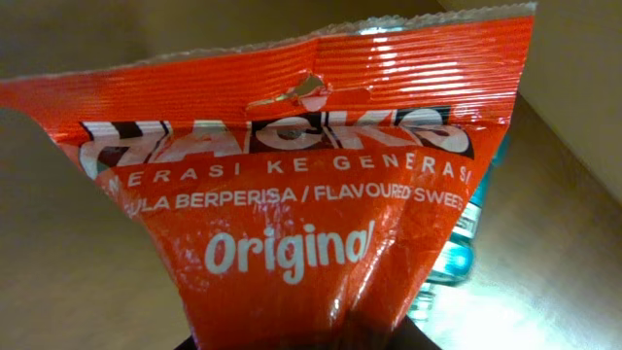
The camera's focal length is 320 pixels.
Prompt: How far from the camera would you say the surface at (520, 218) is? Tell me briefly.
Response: Roughly 28.3 centimeters.

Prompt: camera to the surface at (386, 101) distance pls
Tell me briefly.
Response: Somewhere near 7.3 centimeters.

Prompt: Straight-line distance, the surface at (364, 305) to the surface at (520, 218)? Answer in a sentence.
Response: I'd say 28.7 centimeters.

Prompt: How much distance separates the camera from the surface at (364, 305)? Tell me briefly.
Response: Roughly 6.1 centimeters.

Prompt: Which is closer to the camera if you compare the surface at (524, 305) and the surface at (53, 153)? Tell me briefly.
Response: The surface at (53, 153).

